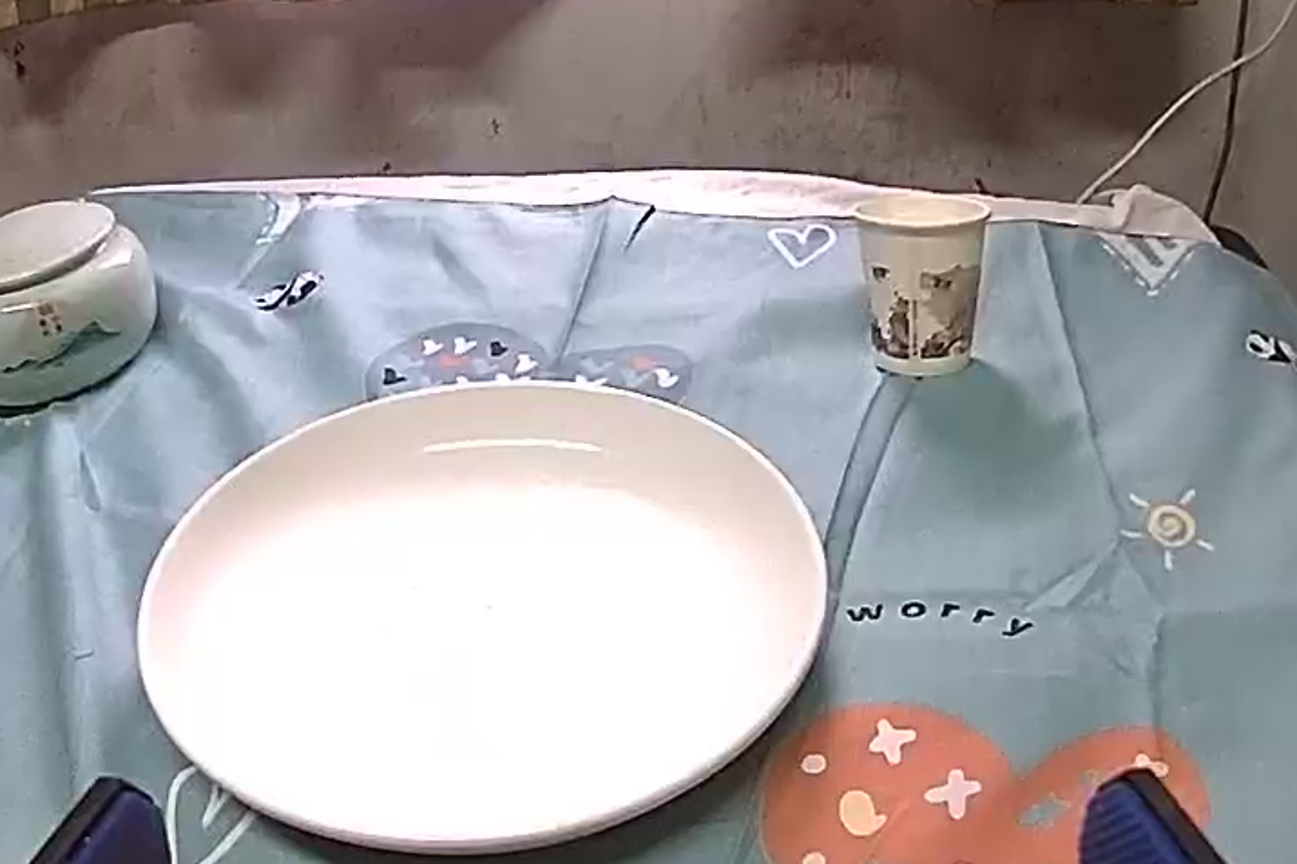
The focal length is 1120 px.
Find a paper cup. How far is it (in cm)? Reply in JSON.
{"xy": [917, 238], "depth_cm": 52.3}
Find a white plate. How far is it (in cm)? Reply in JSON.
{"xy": [455, 624], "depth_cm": 42.1}
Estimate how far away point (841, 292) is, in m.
0.629
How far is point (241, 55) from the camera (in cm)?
120.9
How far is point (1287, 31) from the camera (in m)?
1.022
